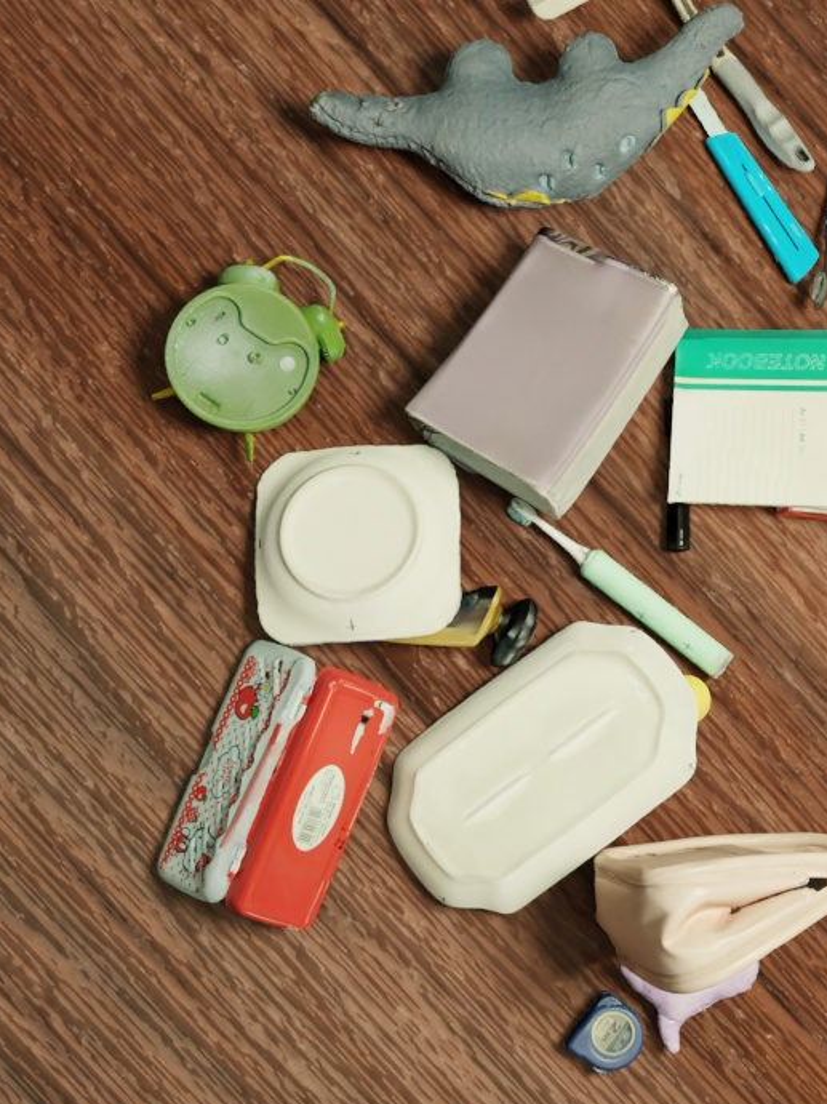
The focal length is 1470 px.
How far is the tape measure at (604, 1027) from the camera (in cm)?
117.2
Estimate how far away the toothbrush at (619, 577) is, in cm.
120.5
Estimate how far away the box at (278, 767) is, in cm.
114.6
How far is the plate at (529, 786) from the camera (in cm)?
115.6
